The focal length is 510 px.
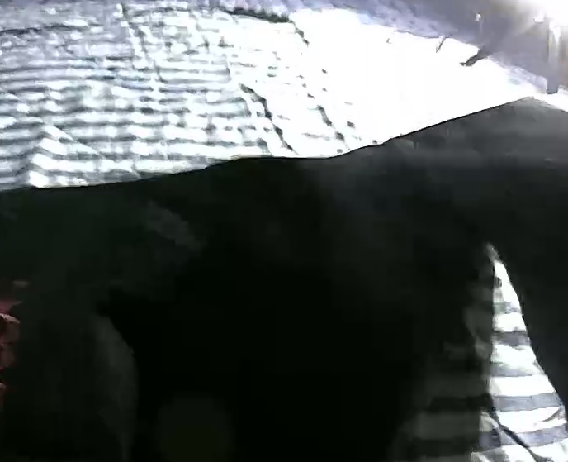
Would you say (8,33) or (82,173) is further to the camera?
(8,33)

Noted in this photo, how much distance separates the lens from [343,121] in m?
0.443

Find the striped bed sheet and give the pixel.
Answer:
[149,59]

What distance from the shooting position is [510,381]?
27.5 cm

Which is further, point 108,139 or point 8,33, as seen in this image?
point 8,33

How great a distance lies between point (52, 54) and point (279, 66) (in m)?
0.223

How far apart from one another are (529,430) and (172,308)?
22.4 cm

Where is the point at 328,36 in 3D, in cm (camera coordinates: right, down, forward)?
(6.6, -24.5, 61.9)

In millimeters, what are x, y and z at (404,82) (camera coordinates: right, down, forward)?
(143, -171, 561)

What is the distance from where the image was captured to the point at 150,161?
0.342 m

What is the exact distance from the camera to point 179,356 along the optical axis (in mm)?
144

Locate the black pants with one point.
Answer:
(232, 298)

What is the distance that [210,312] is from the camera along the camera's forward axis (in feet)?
0.488

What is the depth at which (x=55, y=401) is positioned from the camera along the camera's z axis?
124 millimetres

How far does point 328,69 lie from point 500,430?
0.395m

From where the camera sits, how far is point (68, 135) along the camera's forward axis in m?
0.349

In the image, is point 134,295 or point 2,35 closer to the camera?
point 134,295

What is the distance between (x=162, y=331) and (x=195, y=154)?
0.760 feet

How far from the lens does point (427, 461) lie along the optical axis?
224 millimetres
